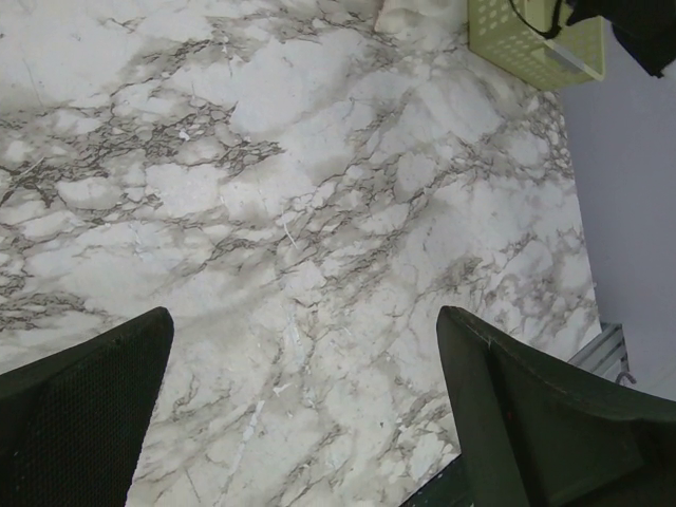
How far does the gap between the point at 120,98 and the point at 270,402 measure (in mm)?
266

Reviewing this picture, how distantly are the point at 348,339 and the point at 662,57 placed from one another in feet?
1.11

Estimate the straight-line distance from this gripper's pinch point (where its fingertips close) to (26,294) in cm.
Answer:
22.9

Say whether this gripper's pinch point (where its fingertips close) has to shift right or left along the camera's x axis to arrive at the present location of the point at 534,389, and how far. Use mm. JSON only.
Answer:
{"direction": "right", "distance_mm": 47}

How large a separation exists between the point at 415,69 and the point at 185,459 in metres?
0.46

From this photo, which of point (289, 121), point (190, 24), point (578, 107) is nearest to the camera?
point (190, 24)

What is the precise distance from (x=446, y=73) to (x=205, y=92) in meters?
0.32

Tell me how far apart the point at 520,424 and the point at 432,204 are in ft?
1.51

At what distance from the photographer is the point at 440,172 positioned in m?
0.55

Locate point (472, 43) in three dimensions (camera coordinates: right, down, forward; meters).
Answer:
(0.173, -0.270, 0.594)

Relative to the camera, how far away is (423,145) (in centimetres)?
52.9

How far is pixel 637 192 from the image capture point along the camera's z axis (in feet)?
2.41

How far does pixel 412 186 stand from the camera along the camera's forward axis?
0.51 metres

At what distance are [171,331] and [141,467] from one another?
0.739ft

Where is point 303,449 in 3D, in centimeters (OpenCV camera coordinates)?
(-3.1, 17.5, 40.4)

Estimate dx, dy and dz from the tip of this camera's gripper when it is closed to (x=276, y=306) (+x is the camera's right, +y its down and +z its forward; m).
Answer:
(-0.043, 0.026, 0.247)

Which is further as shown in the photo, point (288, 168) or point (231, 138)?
point (288, 168)

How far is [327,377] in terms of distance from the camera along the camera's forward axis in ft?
1.39

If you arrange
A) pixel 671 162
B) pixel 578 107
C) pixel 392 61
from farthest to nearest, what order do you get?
pixel 578 107, pixel 671 162, pixel 392 61

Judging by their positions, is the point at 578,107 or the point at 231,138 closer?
the point at 231,138

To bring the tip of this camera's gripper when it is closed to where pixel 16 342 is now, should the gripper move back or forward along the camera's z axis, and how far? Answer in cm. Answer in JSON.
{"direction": "forward", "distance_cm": 12.9}

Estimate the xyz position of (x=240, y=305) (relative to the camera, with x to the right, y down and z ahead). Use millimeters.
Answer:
(-81, 43, 374)

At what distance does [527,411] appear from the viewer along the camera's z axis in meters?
0.09

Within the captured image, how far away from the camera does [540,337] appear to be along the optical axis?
2.188 ft

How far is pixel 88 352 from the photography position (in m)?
0.10

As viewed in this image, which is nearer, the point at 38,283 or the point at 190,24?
the point at 38,283

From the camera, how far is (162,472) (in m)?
0.33
